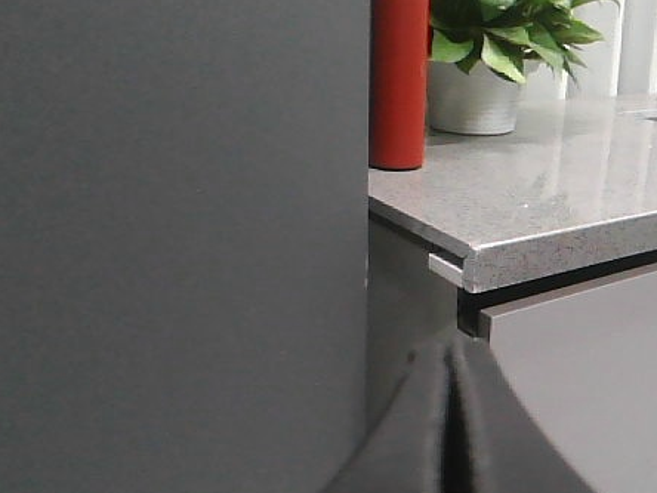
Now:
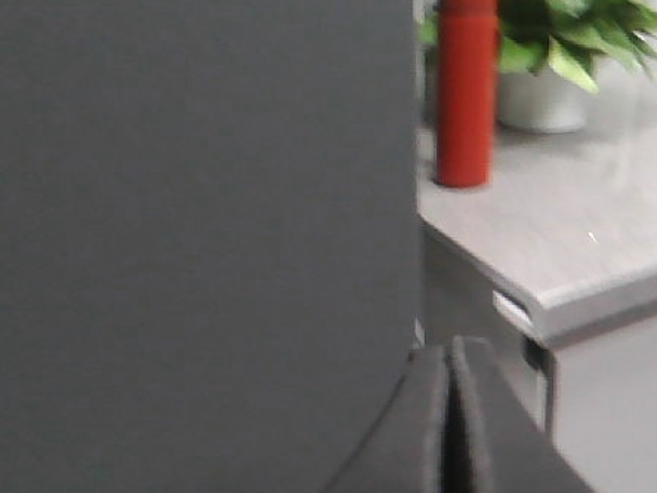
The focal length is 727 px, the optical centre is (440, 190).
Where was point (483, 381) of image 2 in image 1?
on the gripper
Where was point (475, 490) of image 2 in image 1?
on the gripper
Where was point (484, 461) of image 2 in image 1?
on the gripper
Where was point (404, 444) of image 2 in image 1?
on the gripper
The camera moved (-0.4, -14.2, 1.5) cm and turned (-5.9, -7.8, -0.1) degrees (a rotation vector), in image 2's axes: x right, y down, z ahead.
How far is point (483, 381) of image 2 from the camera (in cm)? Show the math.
Match in image 1: it moves with the camera, so can't triangulate
Depth ≈ 9.8 cm
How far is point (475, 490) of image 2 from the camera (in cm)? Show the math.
Match in image 1: it moves with the camera, so can't triangulate
Depth ≈ 7.4 cm
